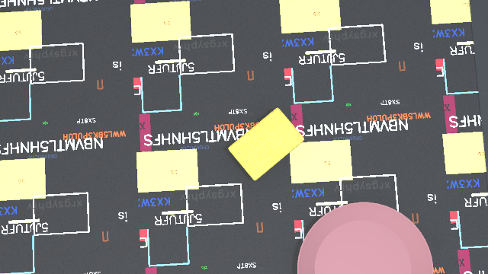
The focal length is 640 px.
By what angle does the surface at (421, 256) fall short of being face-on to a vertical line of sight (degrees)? around 37 deg
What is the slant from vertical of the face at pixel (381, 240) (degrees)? around 90 deg
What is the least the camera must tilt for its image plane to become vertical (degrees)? around 84 deg
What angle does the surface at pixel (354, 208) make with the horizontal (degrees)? around 38 deg
